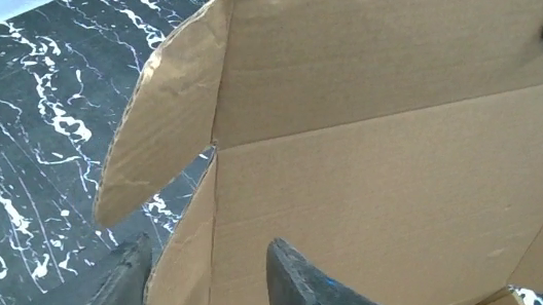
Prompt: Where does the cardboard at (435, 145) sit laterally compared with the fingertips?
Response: right by 0.100 m

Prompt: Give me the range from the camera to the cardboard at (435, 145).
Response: approximately 0.195 m

